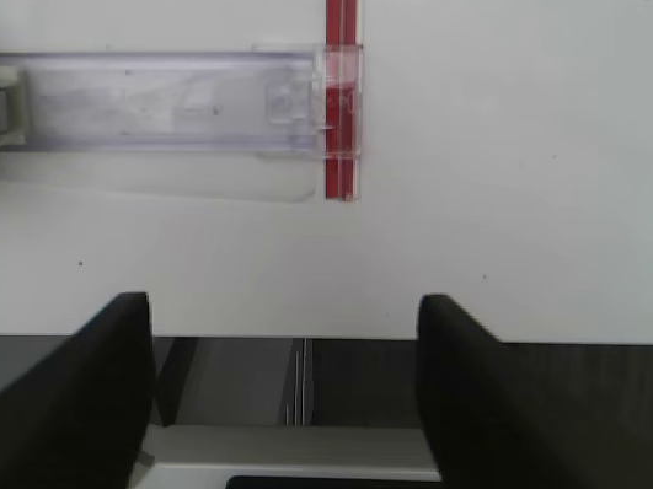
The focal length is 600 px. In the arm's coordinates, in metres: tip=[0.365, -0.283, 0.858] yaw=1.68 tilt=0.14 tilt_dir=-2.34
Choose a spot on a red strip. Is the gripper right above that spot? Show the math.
Red strip: at (341, 121)
Going straight down, the gripper lands at: (307, 193)
Offset right in the image ≈ 0.011 m
Offset up in the image ≈ 0.027 m
Image right, in the arm's axes = (cos(yaw), sin(yaw)) = (cos(1.68), sin(1.68)) = (-0.109, 0.994)
Image up, in the arm's axes = (-sin(yaw), cos(yaw)) = (-0.994, -0.109)
Move = offset right × image right + offset up × image up = 0.011 × (-0.109, 0.994) + 0.027 × (-0.994, -0.109) = (-0.028, 0.008) m
New position = tip + move = (0.365, -0.283) + (-0.028, 0.008) = (0.337, -0.275) m
Length of the move = √((-0.028)² + 0.008²) = 0.029 m
Lined up (within 0.02 m)? 0.029 ≥ 0.02, so no
